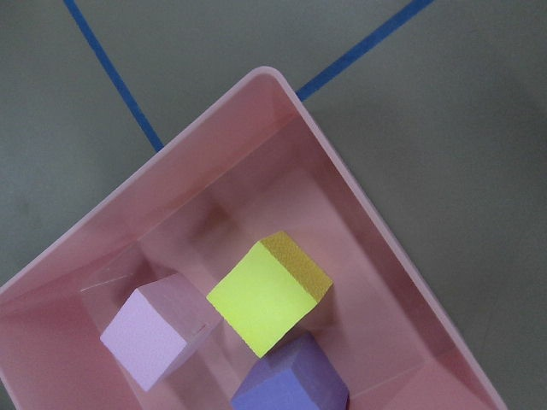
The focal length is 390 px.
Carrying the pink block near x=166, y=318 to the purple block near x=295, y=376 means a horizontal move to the right in the frame.
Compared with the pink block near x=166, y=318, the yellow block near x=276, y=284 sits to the right in the photo.
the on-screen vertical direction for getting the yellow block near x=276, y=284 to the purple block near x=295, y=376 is down
